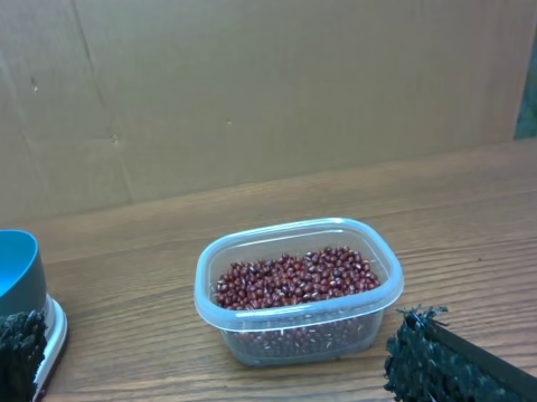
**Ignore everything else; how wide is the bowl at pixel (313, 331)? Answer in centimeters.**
15 cm

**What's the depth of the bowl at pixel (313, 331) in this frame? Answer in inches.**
10 in

